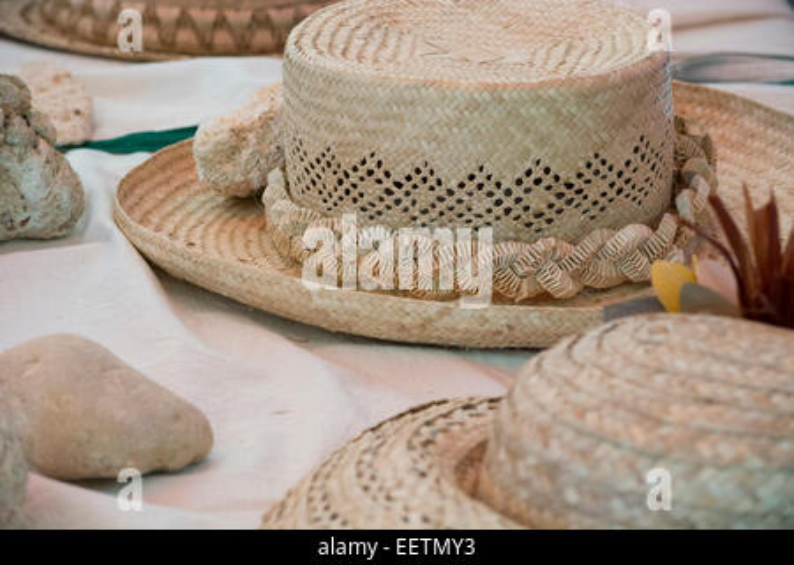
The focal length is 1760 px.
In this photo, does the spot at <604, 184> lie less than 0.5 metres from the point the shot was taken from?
No.

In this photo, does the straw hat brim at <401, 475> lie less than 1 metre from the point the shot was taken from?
Yes.

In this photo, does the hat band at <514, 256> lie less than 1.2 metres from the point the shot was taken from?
Yes.

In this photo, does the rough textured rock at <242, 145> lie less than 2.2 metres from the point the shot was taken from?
Yes.

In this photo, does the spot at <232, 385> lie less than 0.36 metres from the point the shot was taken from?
No.

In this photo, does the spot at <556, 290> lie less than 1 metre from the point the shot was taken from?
Yes.

